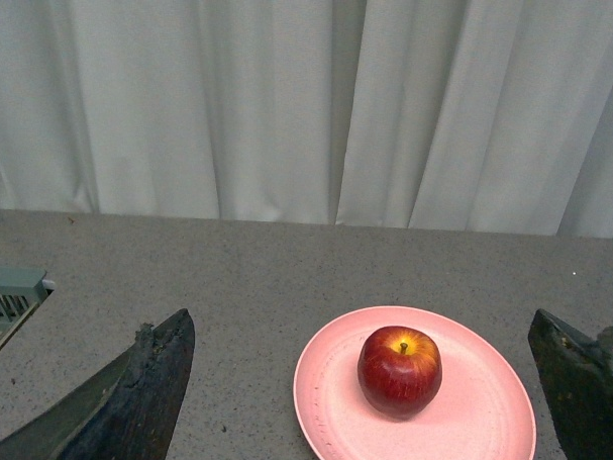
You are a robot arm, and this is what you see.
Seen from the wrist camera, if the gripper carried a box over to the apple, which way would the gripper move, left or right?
right
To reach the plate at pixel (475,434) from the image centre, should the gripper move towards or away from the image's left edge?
away from
